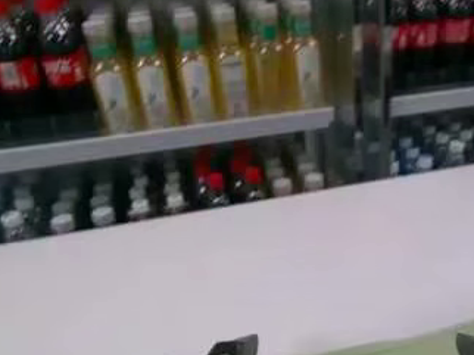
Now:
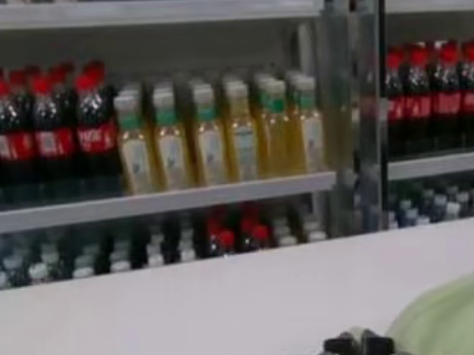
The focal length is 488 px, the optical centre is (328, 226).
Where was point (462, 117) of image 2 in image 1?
[471, 46]
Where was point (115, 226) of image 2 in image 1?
[93, 167]
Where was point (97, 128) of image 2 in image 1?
[65, 58]
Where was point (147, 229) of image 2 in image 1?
[129, 171]
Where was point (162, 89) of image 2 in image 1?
[138, 12]
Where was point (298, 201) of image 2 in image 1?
[292, 139]
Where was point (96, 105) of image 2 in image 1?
[62, 31]
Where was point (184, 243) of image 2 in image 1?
[170, 187]
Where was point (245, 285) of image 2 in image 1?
[246, 244]
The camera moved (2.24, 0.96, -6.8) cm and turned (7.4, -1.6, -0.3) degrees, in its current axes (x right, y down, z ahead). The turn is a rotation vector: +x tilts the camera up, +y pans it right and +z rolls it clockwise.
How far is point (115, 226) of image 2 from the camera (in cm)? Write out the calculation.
In image 1: (93, 167)
Lens distortion: small
Corrected for the turn = (93, 167) rotated by (-7.4, 1.6, 0.3) degrees = (111, 229)
Parallax in x = 111 - 115 = -4 px, too small to triangulate
Depth ≈ 120.7 cm
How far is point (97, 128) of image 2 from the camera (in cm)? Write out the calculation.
In image 1: (65, 58)
Lens distortion: small
Corrected for the turn = (65, 58) rotated by (-7.4, 1.6, 0.3) degrees = (92, 126)
Parallax in x = 92 - 97 = -5 px, too small to triangulate
Depth ≈ 92.8 cm
